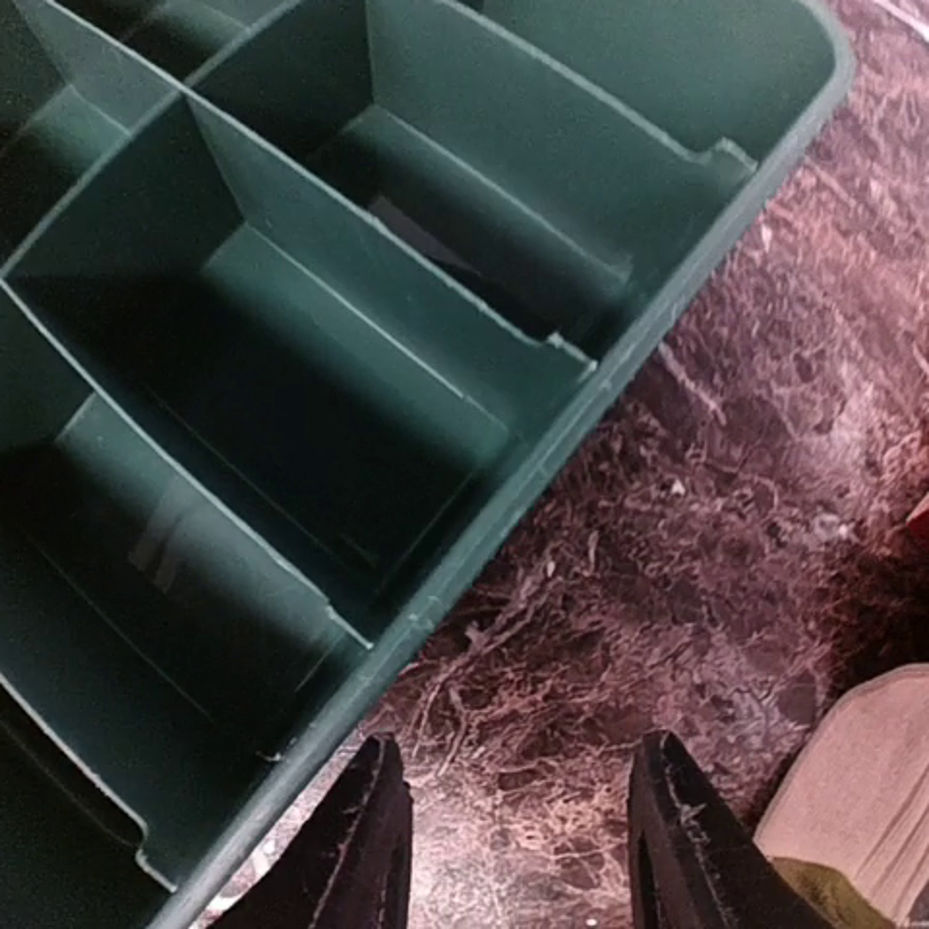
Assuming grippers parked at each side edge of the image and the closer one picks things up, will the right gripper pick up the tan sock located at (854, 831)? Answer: yes
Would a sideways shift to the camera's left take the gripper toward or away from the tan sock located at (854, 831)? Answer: away from
